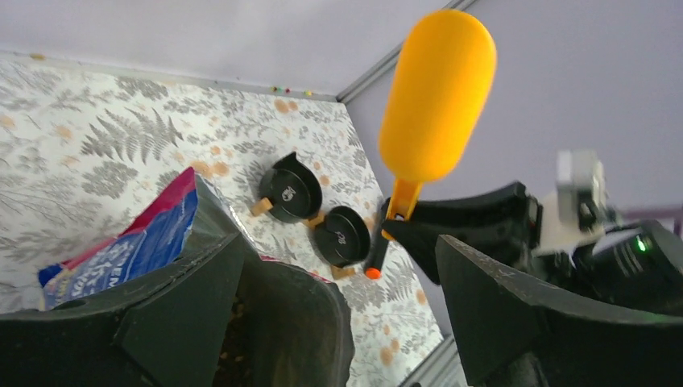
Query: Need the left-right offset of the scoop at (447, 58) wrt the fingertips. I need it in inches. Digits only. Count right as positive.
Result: +2.3
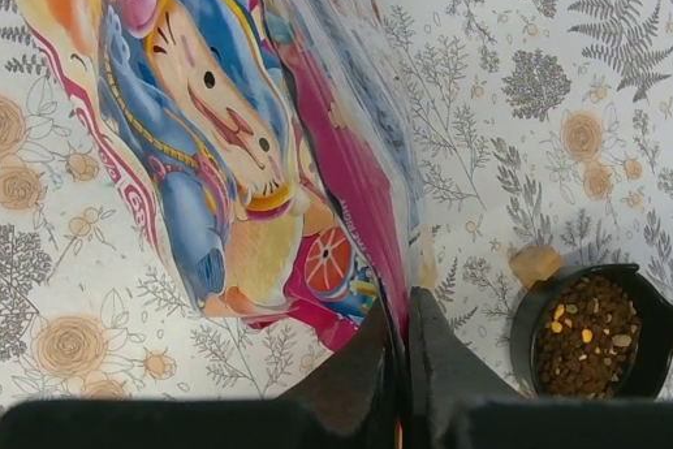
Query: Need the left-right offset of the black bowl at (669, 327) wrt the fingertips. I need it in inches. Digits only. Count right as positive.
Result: +7.9
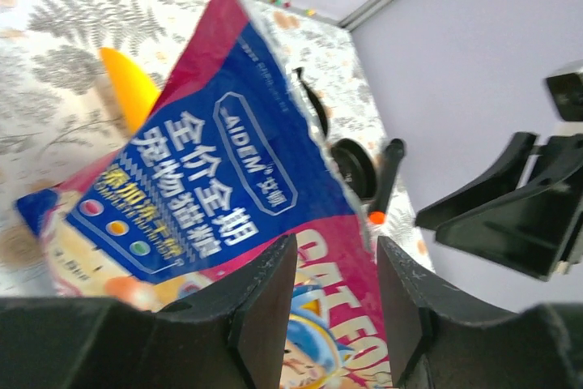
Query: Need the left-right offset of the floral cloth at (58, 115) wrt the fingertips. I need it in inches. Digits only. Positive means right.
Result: -11.6
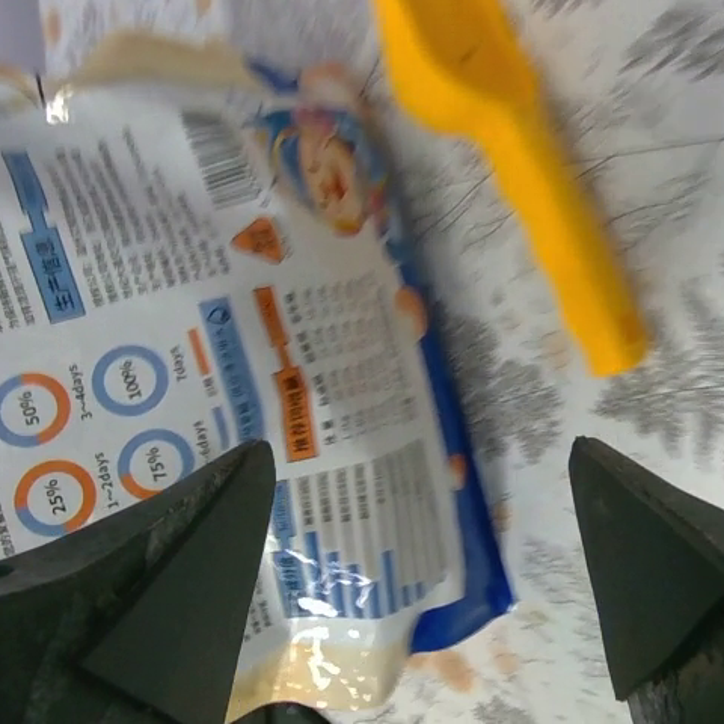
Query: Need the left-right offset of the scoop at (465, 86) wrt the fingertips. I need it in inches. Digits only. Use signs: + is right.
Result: +0.6
